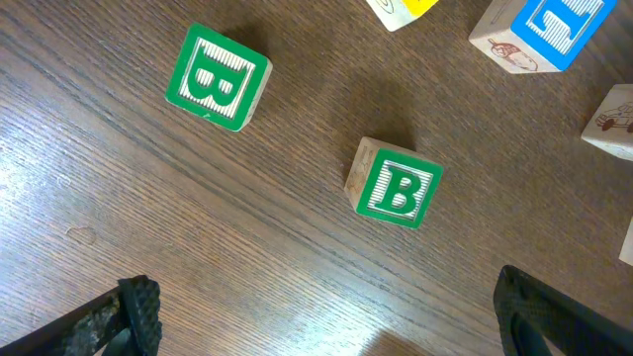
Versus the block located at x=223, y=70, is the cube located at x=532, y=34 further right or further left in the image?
Right
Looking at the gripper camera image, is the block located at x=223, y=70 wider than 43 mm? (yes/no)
No
